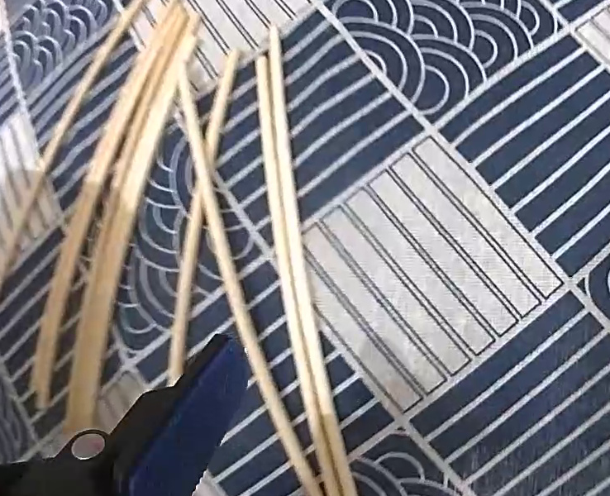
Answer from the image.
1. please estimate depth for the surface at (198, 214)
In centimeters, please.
19.7cm
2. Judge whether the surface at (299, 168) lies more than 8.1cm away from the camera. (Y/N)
Y
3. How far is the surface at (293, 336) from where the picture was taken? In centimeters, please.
17.9cm
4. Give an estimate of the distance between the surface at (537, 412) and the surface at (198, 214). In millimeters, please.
144mm
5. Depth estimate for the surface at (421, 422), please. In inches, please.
6.5in
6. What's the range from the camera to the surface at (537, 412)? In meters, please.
0.156m
